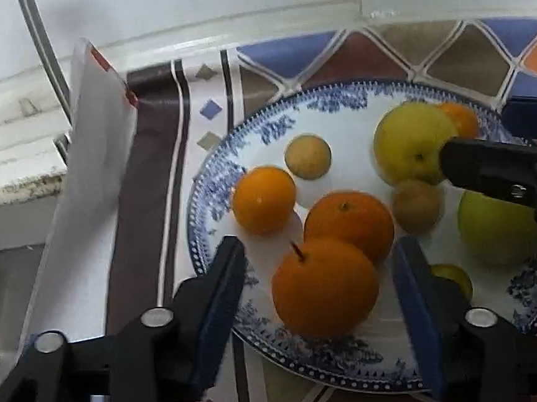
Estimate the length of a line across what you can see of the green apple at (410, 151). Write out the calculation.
Real size ≈ 4.7 cm
Opposite edges: (401, 181), (425, 102)
Size in pixels = √((425 − 401)² + (181 − 102)²) = 83 px
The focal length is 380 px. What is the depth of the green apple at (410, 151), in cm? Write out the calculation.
Distance = focal length × real size / size in pixels = 380 × 4.7 / 83 = 21.5 cm
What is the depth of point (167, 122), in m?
0.28
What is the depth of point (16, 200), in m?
0.25
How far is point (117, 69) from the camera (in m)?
0.28
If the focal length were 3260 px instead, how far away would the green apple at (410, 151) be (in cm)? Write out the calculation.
Distance = focal length × real size / size in pixels = 3260 × 4.7 / 83 = 184.6 cm
